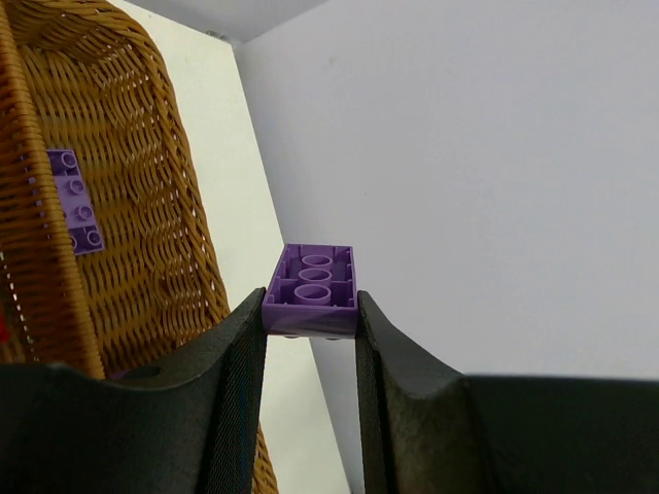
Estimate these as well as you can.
- Any idea how far the point at (334, 302) is from the purple lego @ (311, 288)?
- 0.9 cm.
- Camera distance of the point at (578, 304)?
1: 41.0 cm
2: 26.7 cm
- 1: 41.0 cm
- From where this photo was taken, how far away is the purple brick @ (72, 196)?
1: 23.2 cm
2: 15.7 cm
- 1: 23.2 cm
- Estimate how far from the lens the purple lego @ (311, 288) is.
1: 9.2 cm
2: 14.6 cm
- 2: 14.6 cm
- Which is the closer of the two, the point at (334, 302) or the point at (581, 112)?
1: the point at (581, 112)
2: the point at (334, 302)
- 2: the point at (334, 302)
- What's the front-to-back distance from the point at (390, 426) to the point at (318, 232), relative to the camera?
1: 12.1 cm
2: 23.0 cm
3: 43.7 cm
4: 6.4 cm
- 3: 43.7 cm
- In this picture, how far from the camera is the point at (304, 344)?
1: 22.8 cm
2: 33.5 cm
3: 72.3 cm
4: 49.2 cm
- 4: 49.2 cm
- What's the distance from my viewpoint to the point at (208, 42)?
1: 85.0 cm
2: 42.4 cm
- 2: 42.4 cm
